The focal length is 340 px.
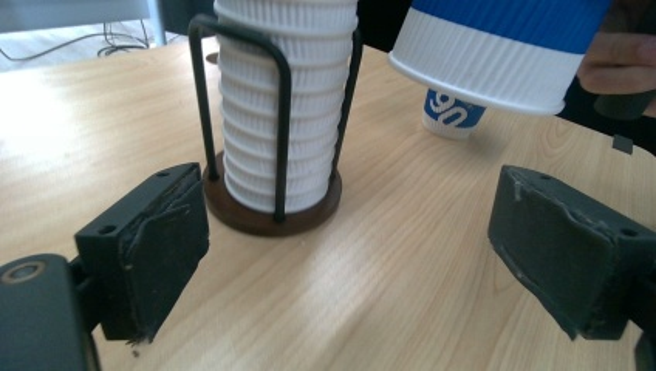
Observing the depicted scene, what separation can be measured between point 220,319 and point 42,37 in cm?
240.3

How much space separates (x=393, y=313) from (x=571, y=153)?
332mm

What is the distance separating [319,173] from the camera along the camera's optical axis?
230mm

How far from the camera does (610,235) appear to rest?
63 mm

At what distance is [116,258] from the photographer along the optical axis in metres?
0.07

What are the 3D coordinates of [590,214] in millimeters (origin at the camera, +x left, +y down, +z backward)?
(-55, 6, -70)

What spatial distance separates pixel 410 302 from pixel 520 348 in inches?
2.61

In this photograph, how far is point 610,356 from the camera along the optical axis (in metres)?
0.20

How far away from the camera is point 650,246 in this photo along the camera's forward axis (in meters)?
0.06

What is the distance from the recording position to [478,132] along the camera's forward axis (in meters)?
0.40

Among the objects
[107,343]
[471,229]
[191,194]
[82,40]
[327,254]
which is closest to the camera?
[191,194]

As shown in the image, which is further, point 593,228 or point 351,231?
point 351,231

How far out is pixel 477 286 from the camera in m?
0.22

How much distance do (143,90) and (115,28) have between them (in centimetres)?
221.7

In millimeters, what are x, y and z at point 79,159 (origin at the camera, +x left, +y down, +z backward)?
(198, -21, -266)

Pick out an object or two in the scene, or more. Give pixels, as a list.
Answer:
- black wire holder [280, 116]

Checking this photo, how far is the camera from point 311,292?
7.97 inches

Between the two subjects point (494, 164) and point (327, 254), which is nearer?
point (327, 254)
